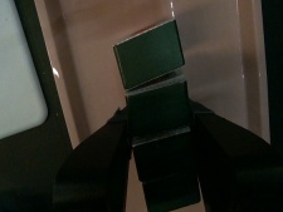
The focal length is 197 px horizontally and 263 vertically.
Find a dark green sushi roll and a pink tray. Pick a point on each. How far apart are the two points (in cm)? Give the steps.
Dark green sushi roll: at (151, 57), depth ≈ 10.4 cm
Pink tray: at (223, 29), depth ≈ 14.6 cm
Difference across the image ≈ 5.8 cm
Depth difference = 14.6 - 10.4 = 4.2 cm
Straight-line distance = sqrt(difference across the image^2 + depth difference^2) = sqrt(5.8^2 + 4.2^2) = 7.2 cm
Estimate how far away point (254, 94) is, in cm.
15.4
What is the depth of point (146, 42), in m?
0.103
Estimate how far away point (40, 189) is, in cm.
16.3
